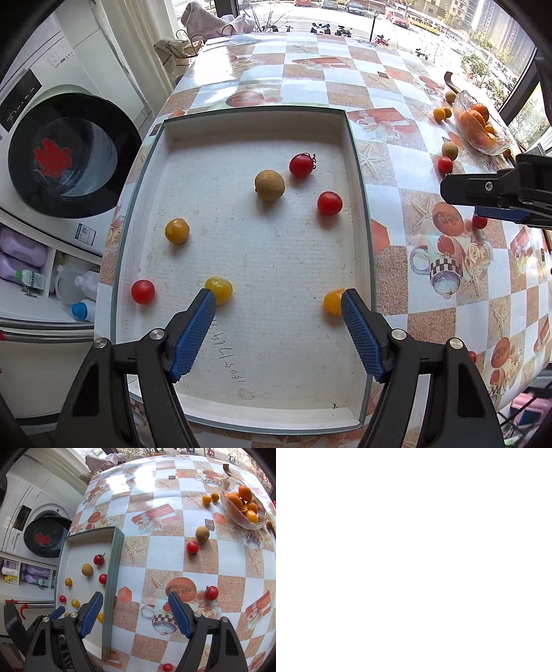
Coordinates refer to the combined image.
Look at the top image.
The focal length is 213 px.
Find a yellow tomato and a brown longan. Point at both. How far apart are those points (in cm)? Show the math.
Yellow tomato: pixel (219, 289), depth ≈ 15.2 cm
Brown longan: pixel (270, 185), depth ≈ 17.3 cm
Difference in the image plane ≈ 9.1 cm
Depth difference = 17.3 - 15.2 = 2.1 cm
Straight-line distance = sqrt(difference in the image plane^2 + depth difference^2) = sqrt(9.1^2 + 2.1^2) = 9.3 cm
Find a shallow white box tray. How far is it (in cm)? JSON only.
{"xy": [255, 255], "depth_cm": 17.8}
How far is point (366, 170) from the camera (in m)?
0.205
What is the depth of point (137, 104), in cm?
92.5
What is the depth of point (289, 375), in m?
0.145
